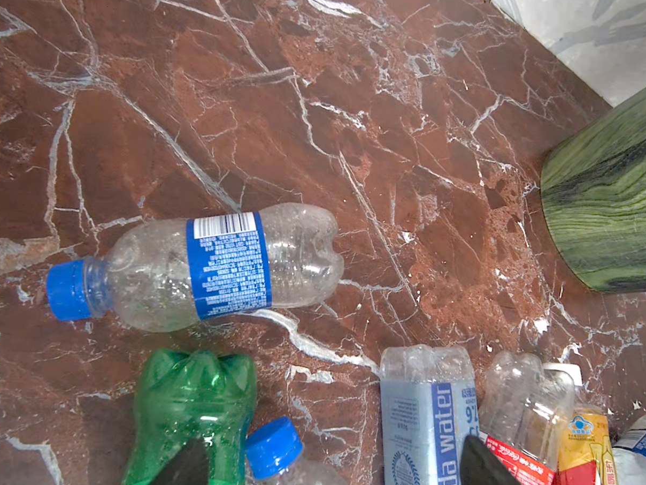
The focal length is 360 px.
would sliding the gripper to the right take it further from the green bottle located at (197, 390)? Yes.
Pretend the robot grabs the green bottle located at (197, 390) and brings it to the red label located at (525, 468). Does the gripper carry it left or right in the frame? Right.
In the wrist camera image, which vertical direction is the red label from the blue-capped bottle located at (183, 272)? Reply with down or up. Down.
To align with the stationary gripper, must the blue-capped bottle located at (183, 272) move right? Yes.
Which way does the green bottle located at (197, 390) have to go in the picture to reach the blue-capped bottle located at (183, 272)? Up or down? Up.
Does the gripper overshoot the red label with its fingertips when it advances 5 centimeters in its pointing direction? No.
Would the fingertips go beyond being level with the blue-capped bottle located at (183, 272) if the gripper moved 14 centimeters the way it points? Yes.
